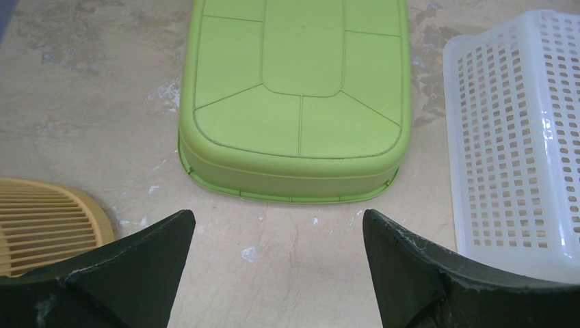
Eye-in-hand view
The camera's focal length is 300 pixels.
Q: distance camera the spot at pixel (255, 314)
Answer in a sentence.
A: The camera is separated from the spot at pixel (255, 314) by 12.5 inches.
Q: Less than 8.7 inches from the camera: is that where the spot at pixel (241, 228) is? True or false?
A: False.
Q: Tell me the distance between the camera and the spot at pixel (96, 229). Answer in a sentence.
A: The image puts the spot at pixel (96, 229) at a depth of 11.4 inches.
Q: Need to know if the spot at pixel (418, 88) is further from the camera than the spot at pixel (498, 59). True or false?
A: True.
